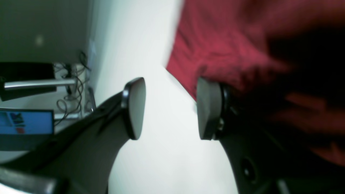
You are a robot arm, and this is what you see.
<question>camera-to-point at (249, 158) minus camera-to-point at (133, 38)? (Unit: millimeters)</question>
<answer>Roughly -266 mm.</answer>
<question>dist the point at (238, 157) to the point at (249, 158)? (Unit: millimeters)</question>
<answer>It's about 10 mm.</answer>
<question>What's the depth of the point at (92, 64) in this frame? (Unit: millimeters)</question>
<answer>The point at (92, 64) sits about 773 mm away.</answer>
